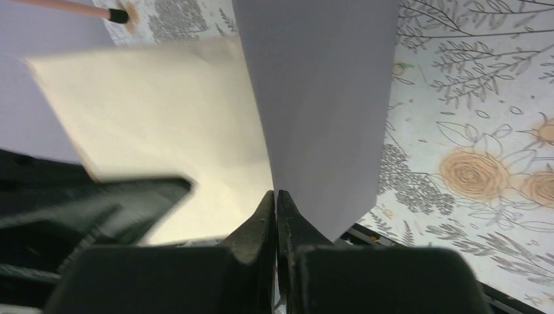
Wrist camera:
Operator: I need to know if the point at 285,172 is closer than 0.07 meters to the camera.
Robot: No
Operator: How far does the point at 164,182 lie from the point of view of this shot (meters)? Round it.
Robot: 0.14 meters
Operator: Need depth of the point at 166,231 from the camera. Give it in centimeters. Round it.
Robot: 17 centimeters
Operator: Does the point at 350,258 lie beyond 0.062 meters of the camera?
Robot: No
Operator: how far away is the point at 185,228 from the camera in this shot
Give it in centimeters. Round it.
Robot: 18 centimeters
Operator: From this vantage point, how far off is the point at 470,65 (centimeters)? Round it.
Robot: 16 centimeters
